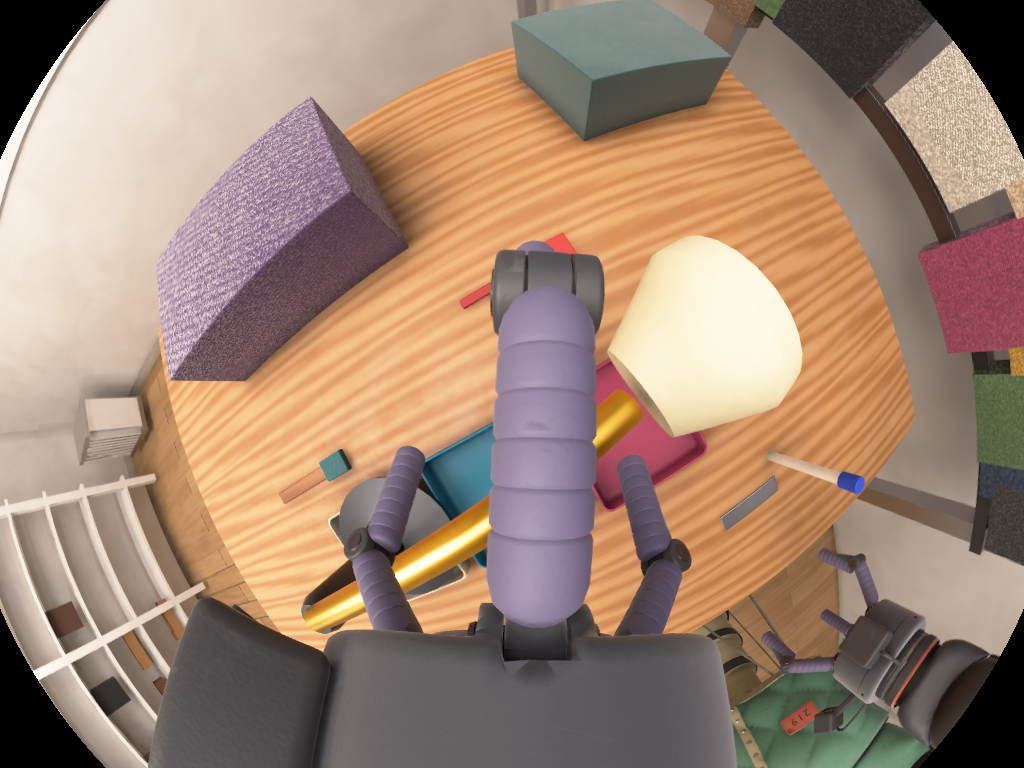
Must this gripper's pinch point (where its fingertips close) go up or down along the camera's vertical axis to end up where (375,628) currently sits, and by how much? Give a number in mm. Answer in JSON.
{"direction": "down", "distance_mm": 59}

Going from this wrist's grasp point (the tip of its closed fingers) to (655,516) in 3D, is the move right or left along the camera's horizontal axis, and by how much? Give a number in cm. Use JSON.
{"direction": "right", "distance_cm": 5.0}

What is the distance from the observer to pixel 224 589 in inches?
55.02

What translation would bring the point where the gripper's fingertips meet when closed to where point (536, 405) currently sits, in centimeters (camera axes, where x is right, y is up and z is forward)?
(-0.2, 0.8, -9.1)

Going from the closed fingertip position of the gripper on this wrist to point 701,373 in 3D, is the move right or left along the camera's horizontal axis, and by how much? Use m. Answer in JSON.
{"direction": "right", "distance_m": 0.077}

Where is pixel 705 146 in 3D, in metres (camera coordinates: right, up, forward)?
(0.269, 0.330, 0.332)

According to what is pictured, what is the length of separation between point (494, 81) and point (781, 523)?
74.8cm

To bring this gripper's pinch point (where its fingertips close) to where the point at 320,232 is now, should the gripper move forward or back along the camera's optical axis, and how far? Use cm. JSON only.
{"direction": "forward", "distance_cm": 12.2}

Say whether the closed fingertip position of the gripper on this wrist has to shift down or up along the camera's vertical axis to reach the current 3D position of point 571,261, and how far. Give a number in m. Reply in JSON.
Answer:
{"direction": "up", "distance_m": 0.028}

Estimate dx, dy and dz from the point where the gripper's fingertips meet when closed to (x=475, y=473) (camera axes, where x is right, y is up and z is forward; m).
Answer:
(-0.045, -0.088, 0.228)

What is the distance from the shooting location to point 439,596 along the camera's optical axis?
366 mm

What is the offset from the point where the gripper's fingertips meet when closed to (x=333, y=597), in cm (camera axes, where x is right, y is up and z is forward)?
(-12.2, -12.9, 3.7)

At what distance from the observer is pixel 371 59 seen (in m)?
0.851

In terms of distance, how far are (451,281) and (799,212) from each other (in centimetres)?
50.7

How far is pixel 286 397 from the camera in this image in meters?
0.386

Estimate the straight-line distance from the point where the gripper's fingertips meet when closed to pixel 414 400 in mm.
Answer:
263

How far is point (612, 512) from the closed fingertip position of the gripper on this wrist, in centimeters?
27.6

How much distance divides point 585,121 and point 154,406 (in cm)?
296.5

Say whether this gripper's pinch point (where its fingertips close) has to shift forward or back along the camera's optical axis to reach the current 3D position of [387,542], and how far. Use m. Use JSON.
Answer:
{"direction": "back", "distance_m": 0.025}

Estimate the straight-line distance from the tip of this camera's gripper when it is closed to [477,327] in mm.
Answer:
245
